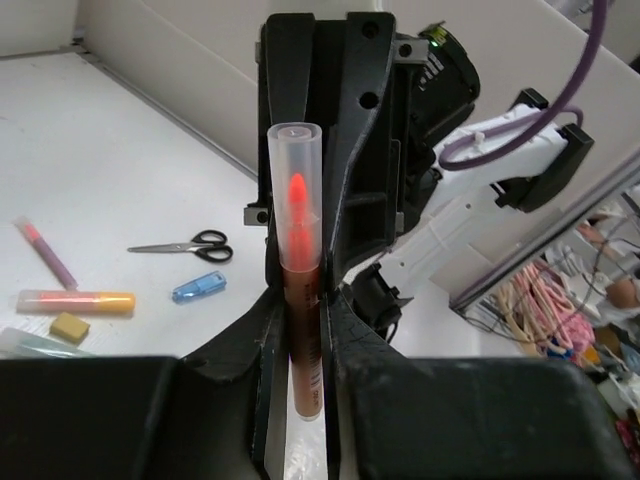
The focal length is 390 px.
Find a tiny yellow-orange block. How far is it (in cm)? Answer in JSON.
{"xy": [67, 327], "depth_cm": 42.5}
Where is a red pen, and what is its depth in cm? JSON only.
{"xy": [294, 142], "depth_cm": 8.7}
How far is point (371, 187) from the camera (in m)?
0.168
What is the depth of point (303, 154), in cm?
8.9
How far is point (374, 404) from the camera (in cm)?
3.3
